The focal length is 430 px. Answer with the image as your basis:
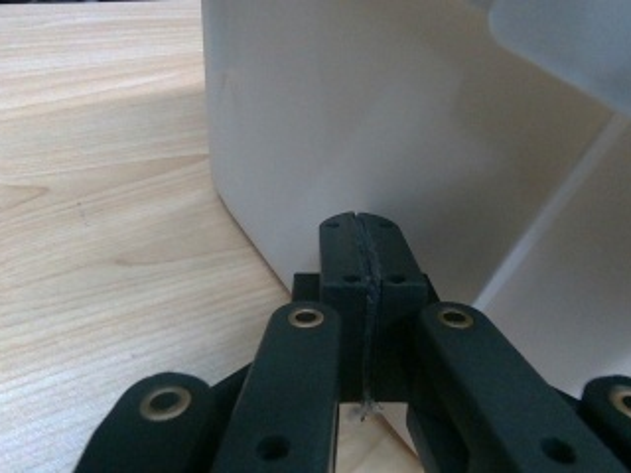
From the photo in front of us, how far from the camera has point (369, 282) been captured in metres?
0.08

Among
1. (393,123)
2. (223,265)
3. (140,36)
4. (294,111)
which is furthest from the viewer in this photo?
(140,36)

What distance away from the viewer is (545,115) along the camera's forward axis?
0.07 m

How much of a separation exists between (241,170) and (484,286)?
10.3cm

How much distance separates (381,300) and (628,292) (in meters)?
0.04

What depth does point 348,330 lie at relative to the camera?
81mm

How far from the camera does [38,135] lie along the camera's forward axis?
199 millimetres

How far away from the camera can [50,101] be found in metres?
0.22

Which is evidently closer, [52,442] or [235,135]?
[52,442]

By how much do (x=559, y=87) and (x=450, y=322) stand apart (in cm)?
4.1

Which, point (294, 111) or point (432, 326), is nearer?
point (432, 326)

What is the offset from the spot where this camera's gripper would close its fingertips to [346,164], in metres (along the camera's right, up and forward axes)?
(-0.003, 0.024, -0.010)

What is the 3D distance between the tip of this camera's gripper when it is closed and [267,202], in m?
0.05

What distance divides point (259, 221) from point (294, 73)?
0.07 metres

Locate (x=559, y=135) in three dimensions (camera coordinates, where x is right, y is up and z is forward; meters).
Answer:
(0.038, 0.016, 0.067)

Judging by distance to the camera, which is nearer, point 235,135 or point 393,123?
point 393,123

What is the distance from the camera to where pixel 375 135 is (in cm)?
9.2

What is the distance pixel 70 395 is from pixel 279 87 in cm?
10.9

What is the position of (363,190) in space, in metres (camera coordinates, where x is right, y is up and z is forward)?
(0.011, 0.011, 0.102)

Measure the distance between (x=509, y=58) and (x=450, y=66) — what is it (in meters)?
0.01

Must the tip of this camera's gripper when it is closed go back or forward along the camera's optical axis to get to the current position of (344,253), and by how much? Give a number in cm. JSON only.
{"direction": "back", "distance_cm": 2.4}

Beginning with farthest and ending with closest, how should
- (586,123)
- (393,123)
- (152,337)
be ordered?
(152,337)
(393,123)
(586,123)

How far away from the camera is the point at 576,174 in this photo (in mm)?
67

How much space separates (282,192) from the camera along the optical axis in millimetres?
140

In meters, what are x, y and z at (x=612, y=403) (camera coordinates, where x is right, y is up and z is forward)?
(0.039, -0.022, 0.056)

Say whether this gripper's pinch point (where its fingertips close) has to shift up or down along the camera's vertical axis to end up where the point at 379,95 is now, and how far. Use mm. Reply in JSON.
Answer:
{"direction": "up", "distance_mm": 35}

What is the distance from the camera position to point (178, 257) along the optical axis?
167 mm
